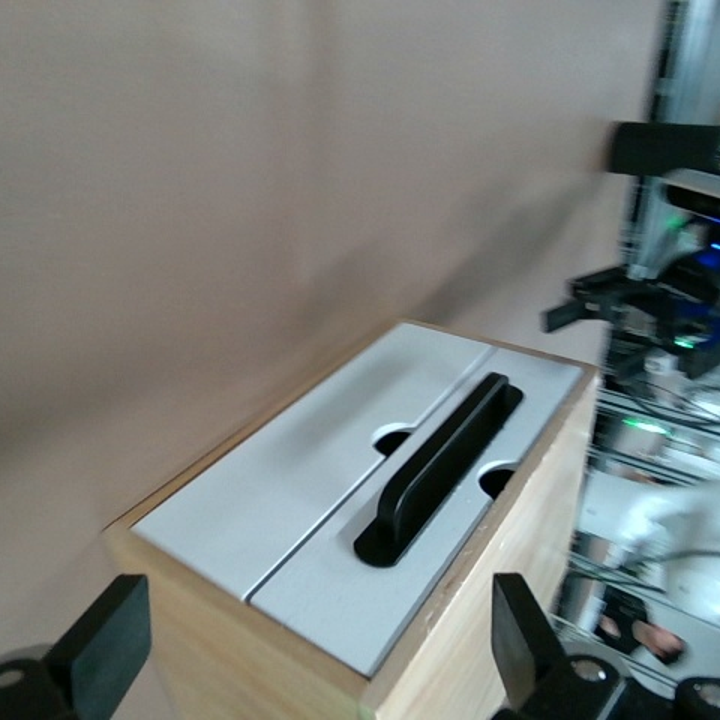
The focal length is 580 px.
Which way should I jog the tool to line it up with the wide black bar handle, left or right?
Pretty sure it's right.
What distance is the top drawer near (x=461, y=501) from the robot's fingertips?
21.7 cm in a straight line.
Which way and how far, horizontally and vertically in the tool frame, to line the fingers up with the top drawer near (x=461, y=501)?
You'd move 7.5 cm to the right and 4.1 cm down.
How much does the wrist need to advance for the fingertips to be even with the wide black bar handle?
Approximately 20.8 cm.
